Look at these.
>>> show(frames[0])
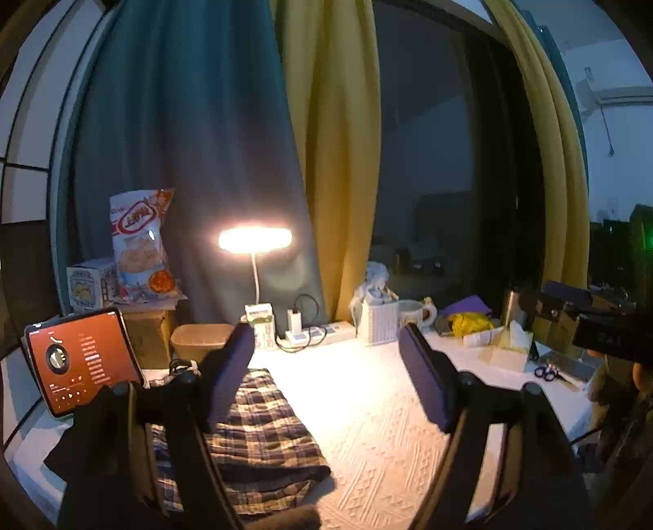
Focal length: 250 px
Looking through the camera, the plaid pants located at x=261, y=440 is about 300 millimetres away.
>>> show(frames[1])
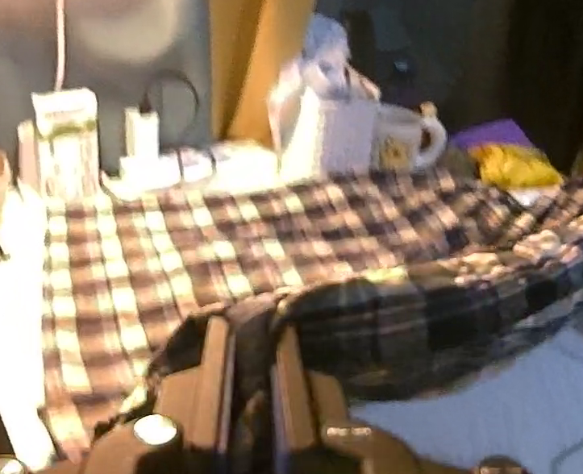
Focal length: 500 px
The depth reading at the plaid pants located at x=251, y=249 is 451 millimetres.
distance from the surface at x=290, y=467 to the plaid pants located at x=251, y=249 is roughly 378 millimetres
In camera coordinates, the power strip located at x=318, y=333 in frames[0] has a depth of 668 millimetres.
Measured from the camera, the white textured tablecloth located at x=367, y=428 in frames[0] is 357 millimetres away.
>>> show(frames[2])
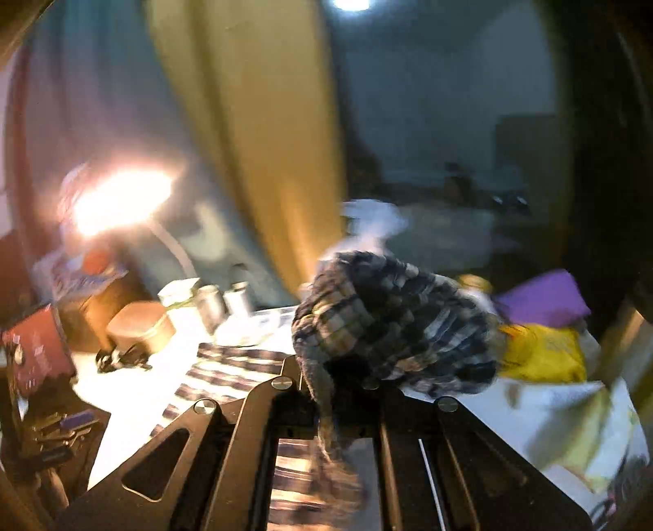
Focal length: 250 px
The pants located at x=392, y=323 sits 98 millimetres from the camera.
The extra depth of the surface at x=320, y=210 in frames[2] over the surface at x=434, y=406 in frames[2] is 271 millimetres.
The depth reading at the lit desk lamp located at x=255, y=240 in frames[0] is 506 millimetres.
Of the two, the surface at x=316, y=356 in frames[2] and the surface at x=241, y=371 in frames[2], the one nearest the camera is the surface at x=316, y=356 in frames[2].
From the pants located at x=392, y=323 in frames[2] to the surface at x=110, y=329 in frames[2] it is 570 millimetres.
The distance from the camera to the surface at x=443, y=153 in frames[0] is 938 millimetres.
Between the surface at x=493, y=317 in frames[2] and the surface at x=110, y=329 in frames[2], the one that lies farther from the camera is the surface at x=110, y=329 in frames[2].
